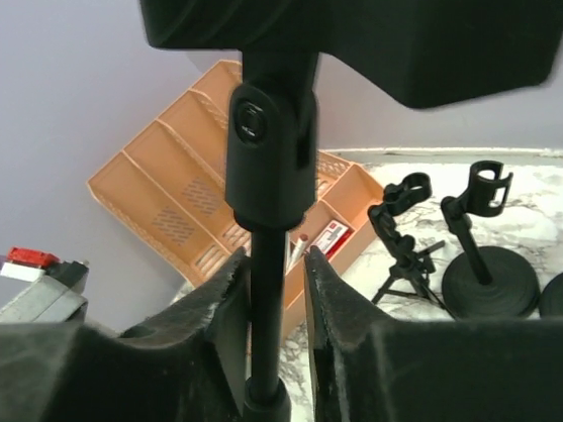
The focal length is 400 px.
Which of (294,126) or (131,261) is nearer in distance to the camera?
(294,126)

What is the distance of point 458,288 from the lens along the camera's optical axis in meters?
0.495

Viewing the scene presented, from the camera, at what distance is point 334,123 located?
2.596 feet

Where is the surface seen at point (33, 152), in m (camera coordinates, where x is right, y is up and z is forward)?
(-0.407, 0.096, 0.659)

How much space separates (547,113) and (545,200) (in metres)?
0.124

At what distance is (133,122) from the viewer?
2.521ft

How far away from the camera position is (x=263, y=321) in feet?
0.438

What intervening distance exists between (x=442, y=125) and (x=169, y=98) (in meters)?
0.534

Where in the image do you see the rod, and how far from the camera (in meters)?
[268,332], 0.137 meters

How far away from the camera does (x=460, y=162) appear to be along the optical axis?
64.3 centimetres

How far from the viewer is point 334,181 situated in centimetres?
77.1

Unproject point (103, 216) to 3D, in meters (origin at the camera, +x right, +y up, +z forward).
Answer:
(-0.330, -0.010, 0.747)

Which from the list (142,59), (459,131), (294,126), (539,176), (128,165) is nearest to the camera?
(294,126)

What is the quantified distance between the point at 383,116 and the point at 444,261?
0.290 meters

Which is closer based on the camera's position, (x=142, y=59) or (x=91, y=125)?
(x=91, y=125)

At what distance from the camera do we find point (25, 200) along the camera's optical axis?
0.658 m

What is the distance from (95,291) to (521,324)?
2.682 feet

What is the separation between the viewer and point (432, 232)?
23.08 inches
